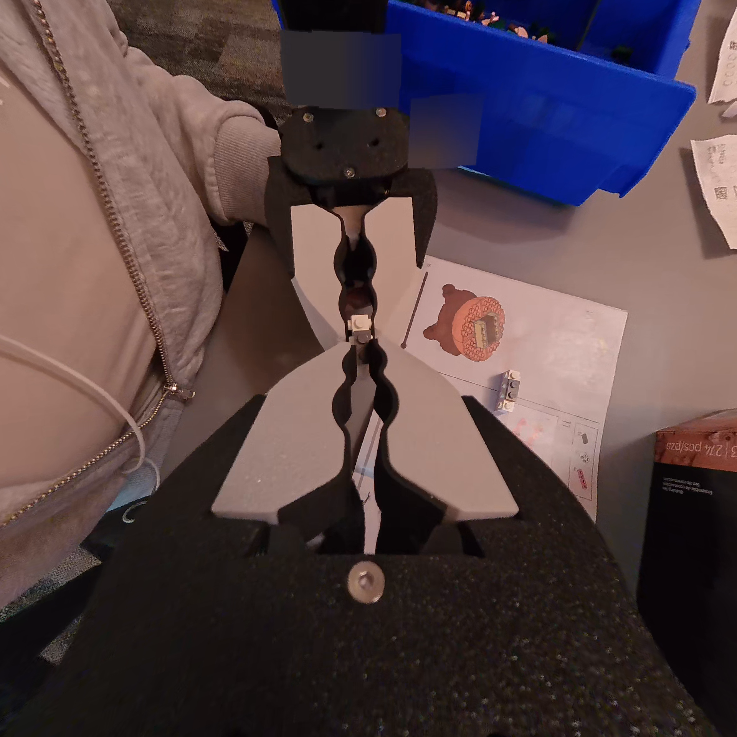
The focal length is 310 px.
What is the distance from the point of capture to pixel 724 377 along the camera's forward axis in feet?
0.81

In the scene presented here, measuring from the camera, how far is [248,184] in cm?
23.5

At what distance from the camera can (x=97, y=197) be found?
0.522 ft

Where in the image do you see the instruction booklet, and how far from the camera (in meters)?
(538, 359), 0.254 meters

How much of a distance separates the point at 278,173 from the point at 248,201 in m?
0.09

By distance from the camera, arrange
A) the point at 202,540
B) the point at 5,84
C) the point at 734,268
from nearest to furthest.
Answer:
the point at 202,540 < the point at 5,84 < the point at 734,268

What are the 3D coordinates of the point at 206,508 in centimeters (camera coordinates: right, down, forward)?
(-3.3, 2.9, 6.4)

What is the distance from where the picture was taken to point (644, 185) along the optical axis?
0.28 meters

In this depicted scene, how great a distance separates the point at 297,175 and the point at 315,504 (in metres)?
0.17

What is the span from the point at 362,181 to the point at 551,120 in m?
0.15

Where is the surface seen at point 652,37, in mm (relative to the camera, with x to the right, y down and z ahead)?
(250, -292, 272)

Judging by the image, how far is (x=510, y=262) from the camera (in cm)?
27.0

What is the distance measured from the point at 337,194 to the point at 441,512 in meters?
0.17

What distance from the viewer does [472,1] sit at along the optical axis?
0.31 m

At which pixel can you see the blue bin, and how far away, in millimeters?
(558, 119), 209 millimeters

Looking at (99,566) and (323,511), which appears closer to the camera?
(323,511)

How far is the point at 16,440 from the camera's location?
5.60 inches

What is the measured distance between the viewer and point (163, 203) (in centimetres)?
18.4

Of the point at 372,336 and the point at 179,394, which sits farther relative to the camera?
the point at 179,394
